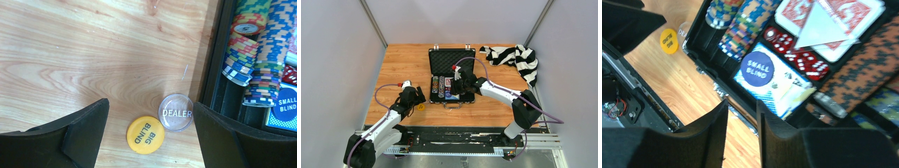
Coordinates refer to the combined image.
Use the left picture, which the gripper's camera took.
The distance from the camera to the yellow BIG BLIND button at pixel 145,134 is 19.1 cm.
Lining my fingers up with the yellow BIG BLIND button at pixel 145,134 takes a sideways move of 0.6 cm to the left.
